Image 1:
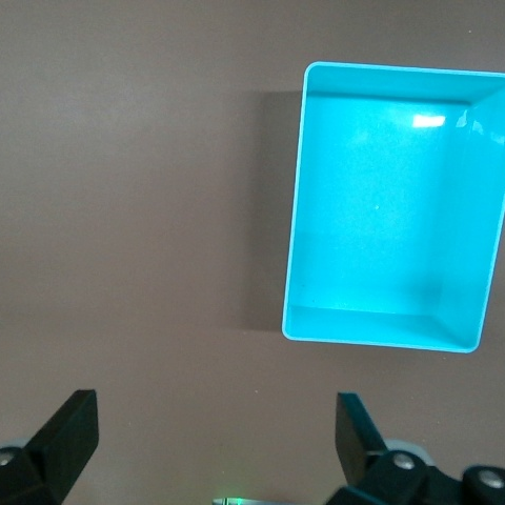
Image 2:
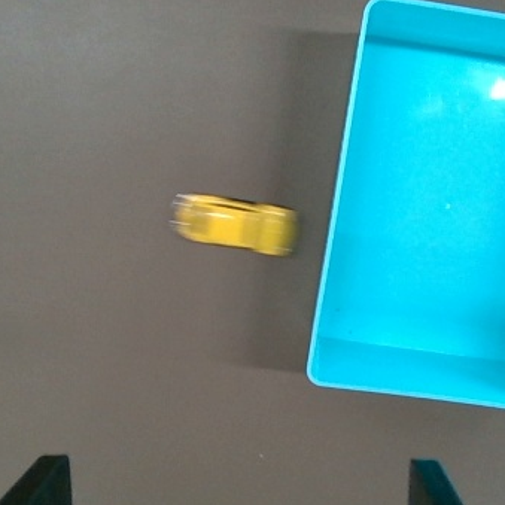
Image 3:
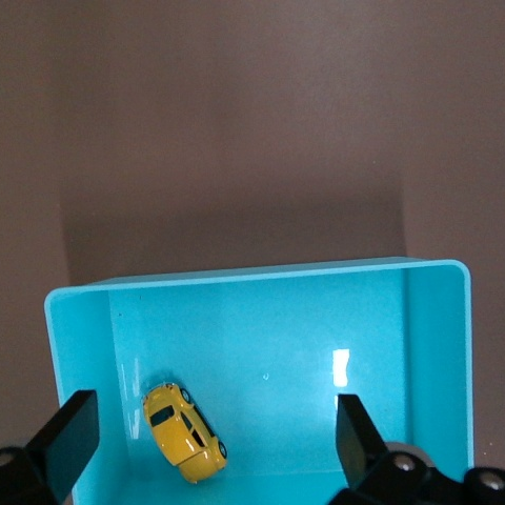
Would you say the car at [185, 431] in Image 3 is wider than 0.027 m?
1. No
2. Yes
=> 2
